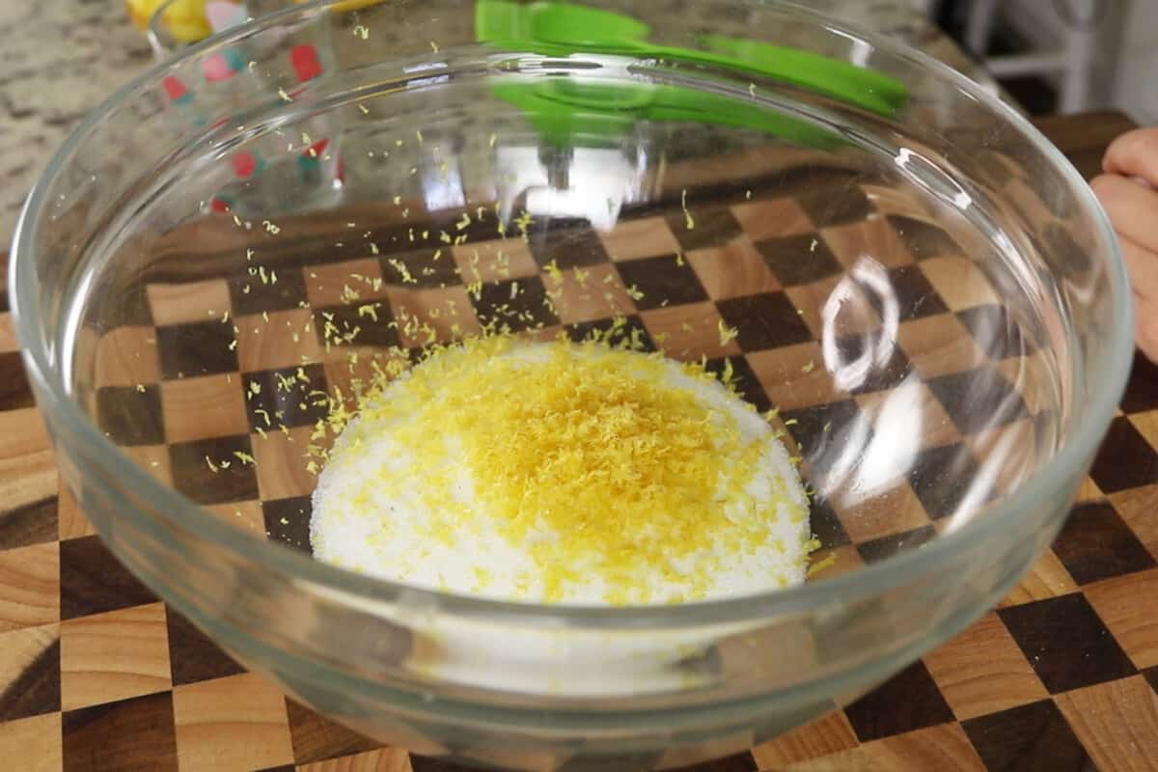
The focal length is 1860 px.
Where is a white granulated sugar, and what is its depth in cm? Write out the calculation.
Position in the image: (509, 563)
Opposite edges: (314, 507), (804, 510)
Span in pixels = sqrt((804 - 314)^2 + (510 - 507)^2) = 490 px
True span ≈ 13.0 cm
Depth = focal length * true span / span in pixels = 1860 * 13.0 / 490 = 49.3 cm
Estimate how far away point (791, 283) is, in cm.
55.8
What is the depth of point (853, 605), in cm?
37.7
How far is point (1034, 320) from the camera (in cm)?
49.3
